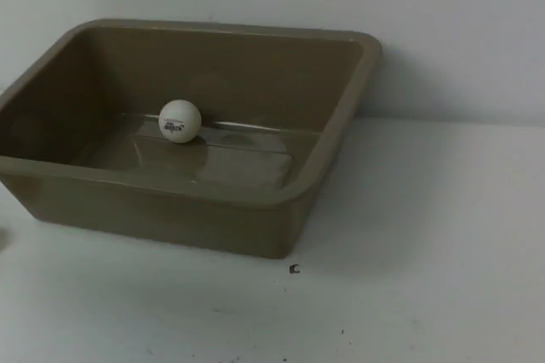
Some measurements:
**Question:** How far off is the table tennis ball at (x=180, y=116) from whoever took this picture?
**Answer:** 27.4 in

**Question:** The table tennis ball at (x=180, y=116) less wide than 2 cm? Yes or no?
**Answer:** No

